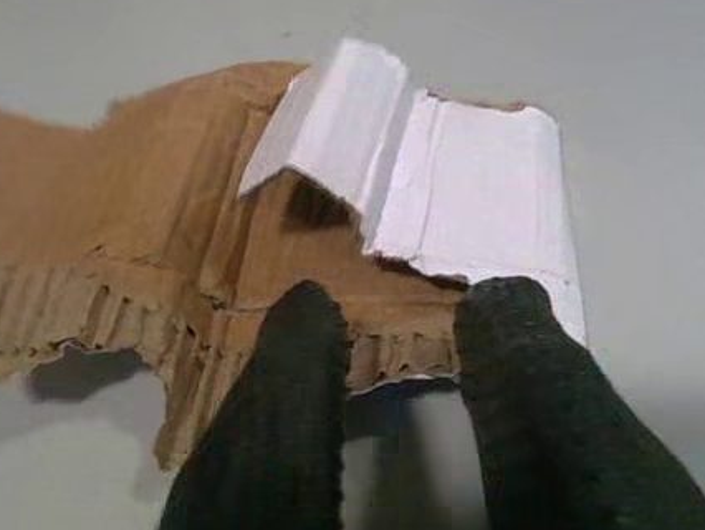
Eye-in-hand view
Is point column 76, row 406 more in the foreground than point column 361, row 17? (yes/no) Yes.
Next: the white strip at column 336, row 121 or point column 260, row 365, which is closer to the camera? point column 260, row 365
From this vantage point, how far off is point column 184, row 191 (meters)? 0.135
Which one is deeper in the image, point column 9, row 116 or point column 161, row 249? point column 9, row 116
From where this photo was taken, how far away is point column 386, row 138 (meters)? 0.142
